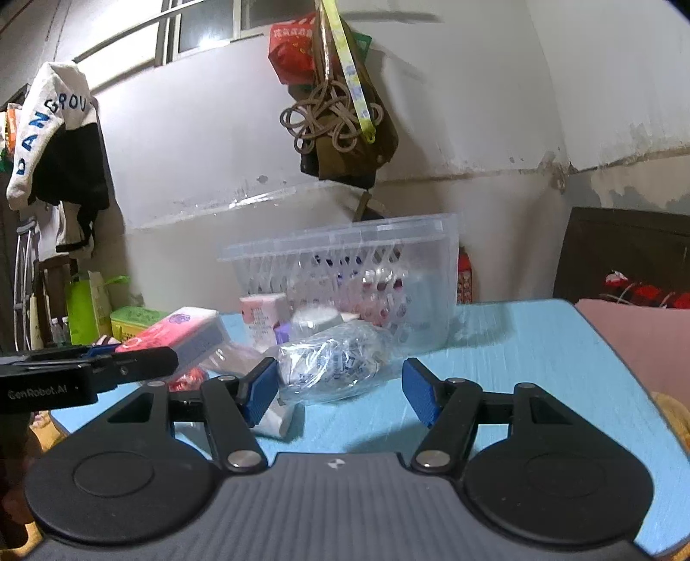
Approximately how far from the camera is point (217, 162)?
101.7cm

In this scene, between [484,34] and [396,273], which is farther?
[484,34]

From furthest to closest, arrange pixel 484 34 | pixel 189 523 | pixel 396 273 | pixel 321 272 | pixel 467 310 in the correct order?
1. pixel 484 34
2. pixel 467 310
3. pixel 321 272
4. pixel 396 273
5. pixel 189 523

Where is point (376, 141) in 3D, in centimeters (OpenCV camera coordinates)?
(9.4, -37.9, 78.0)

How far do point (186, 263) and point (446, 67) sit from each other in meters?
1.210

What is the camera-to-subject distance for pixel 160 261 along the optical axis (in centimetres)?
108.5

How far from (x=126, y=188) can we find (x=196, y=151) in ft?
1.129

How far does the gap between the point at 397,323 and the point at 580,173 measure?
116.3 cm

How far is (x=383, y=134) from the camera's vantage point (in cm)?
78.2

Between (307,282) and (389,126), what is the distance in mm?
664

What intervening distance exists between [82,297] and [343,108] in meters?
1.092

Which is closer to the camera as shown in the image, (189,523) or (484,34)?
(189,523)

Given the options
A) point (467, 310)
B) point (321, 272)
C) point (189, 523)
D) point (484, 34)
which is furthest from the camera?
point (484, 34)

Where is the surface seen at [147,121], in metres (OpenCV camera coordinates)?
(-0.766, -0.651, 0.969)

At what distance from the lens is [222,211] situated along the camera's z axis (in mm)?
1050

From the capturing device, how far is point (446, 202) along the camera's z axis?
1.035 m

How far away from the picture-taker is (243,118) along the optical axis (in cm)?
98.4

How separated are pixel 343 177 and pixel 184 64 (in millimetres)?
838

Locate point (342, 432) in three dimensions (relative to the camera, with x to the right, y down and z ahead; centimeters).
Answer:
(0.1, 9.9, 20.0)

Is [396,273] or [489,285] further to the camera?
[489,285]

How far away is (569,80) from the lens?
0.793m

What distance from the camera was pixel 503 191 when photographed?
1.017m

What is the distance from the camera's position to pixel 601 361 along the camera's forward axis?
8.00 inches
